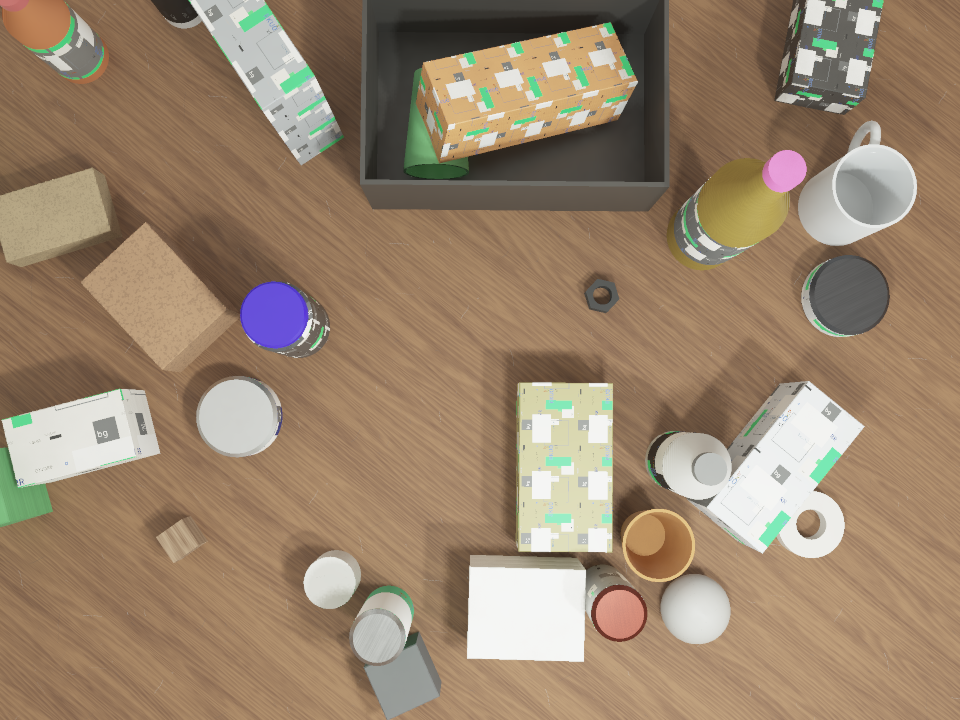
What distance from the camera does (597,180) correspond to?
109.1 centimetres

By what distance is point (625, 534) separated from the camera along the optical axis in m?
0.988

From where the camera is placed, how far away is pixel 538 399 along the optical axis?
3.319 ft

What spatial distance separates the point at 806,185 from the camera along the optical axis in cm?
108.6

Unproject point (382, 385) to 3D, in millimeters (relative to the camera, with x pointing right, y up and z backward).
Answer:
(-105, -27, -1082)

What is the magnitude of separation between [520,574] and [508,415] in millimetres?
178

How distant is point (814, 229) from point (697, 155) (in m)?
0.148

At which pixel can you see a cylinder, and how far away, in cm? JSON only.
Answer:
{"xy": [332, 579], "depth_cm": 102.1}

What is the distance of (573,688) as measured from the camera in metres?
1.066

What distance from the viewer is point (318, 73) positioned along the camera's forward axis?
3.605 feet

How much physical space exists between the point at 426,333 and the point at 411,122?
0.223m

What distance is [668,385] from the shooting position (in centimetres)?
108.3

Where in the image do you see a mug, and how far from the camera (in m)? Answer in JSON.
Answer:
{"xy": [860, 191], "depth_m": 1.091}

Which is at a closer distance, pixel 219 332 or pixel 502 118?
pixel 502 118

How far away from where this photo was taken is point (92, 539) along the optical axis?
1.072m

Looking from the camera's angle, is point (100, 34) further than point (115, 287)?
Yes

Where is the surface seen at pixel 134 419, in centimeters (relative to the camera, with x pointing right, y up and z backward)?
(-35.2, -6.1, -102.3)

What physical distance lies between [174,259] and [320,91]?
0.771ft

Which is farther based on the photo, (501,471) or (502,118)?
(501,471)
